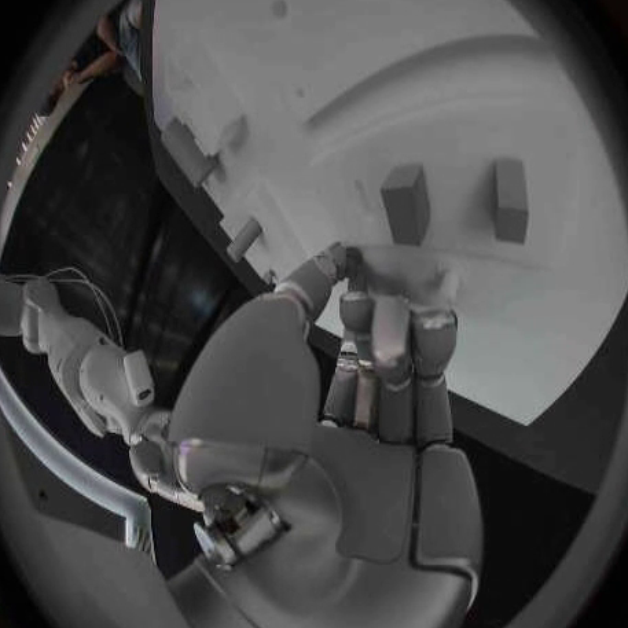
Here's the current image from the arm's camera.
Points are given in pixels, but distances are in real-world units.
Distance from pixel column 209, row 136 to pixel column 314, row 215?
90 millimetres.
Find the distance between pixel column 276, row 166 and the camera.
111 millimetres.
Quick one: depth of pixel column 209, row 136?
99 millimetres.
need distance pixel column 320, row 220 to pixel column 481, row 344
129 millimetres.
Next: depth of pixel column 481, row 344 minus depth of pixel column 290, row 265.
-92 millimetres.
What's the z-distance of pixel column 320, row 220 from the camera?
122 millimetres.
